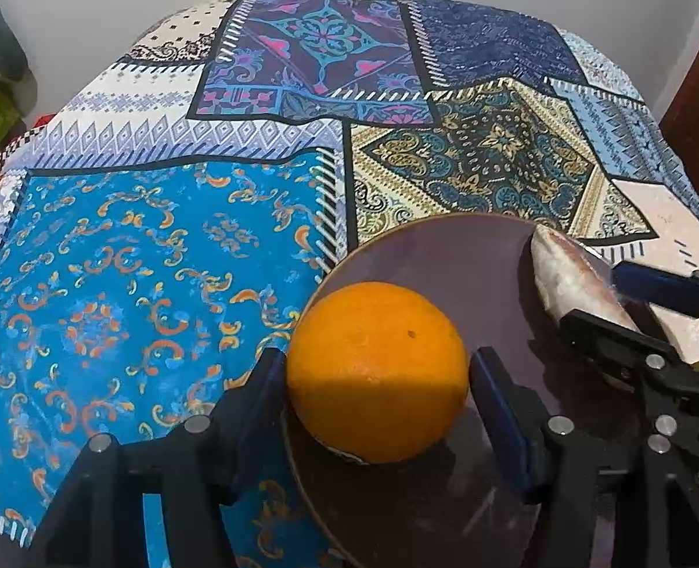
- Work out how far the surface at (468, 174) is from the surface at (651, 60).
- 1902 mm
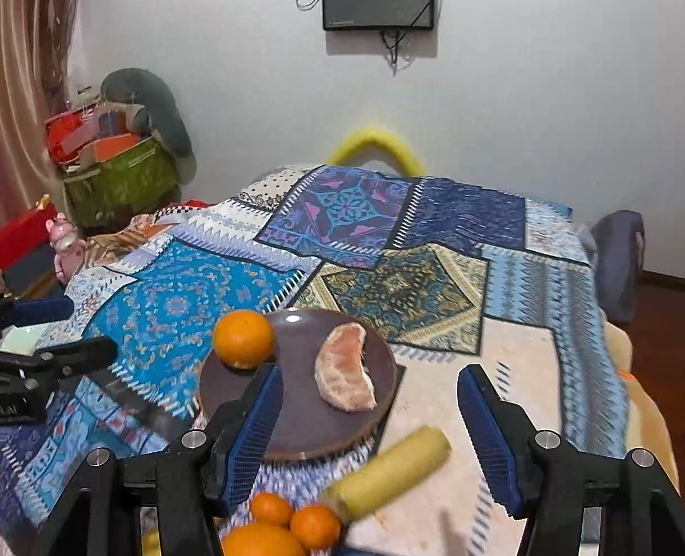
- Work out how far the surface at (615, 142) is from the surface at (211, 47).
- 1686 mm
